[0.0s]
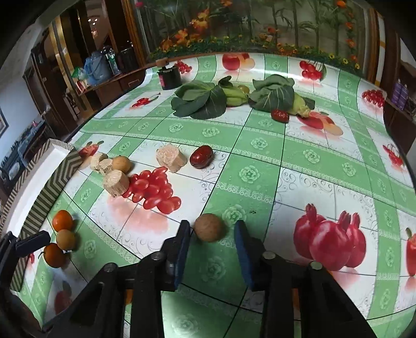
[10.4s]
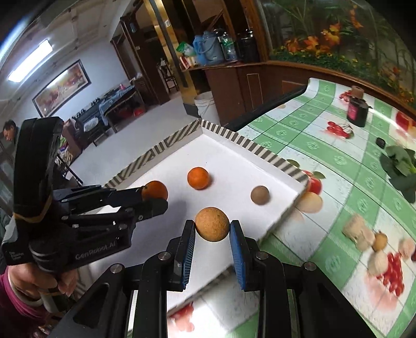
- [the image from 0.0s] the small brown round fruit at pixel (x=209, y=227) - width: 2.4 cm
